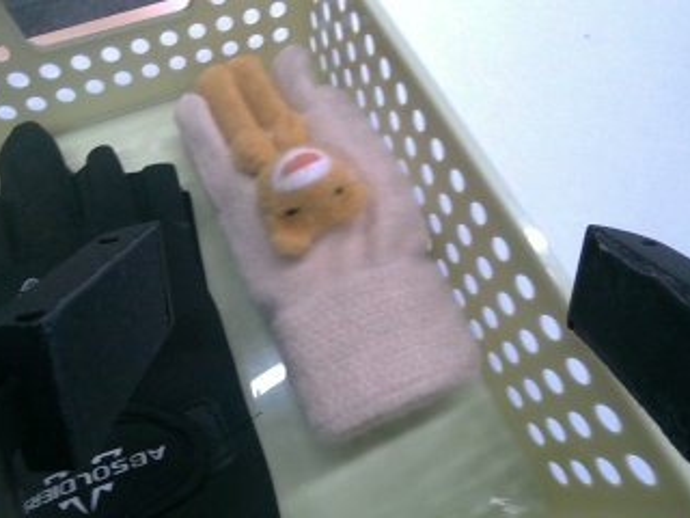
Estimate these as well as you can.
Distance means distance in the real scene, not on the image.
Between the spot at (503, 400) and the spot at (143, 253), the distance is 158 millimetres.
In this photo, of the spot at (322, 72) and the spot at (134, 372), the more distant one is the spot at (322, 72).
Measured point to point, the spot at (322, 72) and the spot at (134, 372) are 219 millimetres apart.
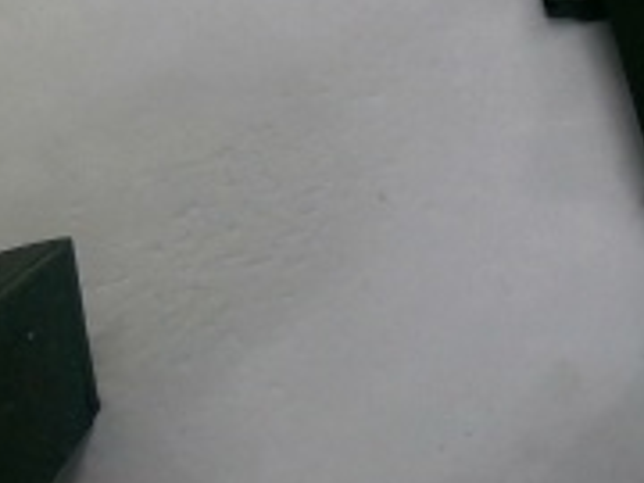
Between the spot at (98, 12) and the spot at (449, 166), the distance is 61 millimetres.
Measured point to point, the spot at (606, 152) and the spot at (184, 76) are 64 millimetres apart.
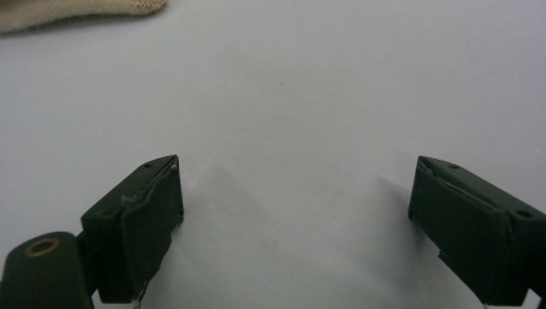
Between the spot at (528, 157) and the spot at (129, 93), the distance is 177 millimetres.
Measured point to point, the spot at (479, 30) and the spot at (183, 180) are 174 millimetres apart.
